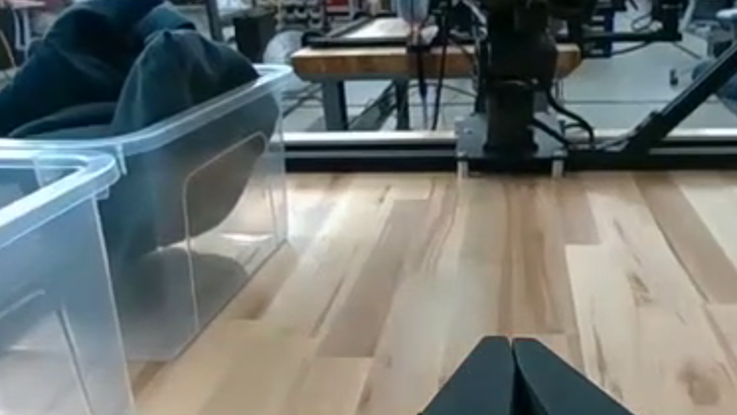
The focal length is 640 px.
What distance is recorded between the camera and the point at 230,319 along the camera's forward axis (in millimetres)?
504

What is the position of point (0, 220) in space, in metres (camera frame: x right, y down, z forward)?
(-0.141, 0.006, 0.270)

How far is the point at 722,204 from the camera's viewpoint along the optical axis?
0.618 meters

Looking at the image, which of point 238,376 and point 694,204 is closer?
point 238,376

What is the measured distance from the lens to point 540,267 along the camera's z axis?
1.737ft

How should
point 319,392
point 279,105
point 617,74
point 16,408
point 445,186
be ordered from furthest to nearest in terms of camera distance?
point 617,74 > point 445,186 > point 279,105 > point 319,392 > point 16,408

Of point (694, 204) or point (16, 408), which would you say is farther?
point (694, 204)

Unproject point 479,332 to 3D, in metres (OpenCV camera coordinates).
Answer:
(0.080, 0.090, 0.447)

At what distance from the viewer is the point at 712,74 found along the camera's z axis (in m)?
0.705

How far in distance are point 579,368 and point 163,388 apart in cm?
27.0

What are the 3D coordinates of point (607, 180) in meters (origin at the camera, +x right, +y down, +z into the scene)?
(0.276, -0.031, 0.712)

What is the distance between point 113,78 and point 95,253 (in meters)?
0.192

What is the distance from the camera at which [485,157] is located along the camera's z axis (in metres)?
0.768

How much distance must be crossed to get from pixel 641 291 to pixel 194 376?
0.334 m

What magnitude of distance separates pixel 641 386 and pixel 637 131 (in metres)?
0.453

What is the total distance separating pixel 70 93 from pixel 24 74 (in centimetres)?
3.2

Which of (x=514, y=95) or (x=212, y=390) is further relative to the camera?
(x=514, y=95)

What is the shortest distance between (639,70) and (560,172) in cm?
295.5

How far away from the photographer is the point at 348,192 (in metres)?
0.756

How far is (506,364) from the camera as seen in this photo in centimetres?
8.9

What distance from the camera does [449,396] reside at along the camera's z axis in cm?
7.8

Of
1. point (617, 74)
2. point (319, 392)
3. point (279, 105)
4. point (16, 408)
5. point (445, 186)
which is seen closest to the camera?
point (16, 408)

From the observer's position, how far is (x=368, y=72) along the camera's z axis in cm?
208.9
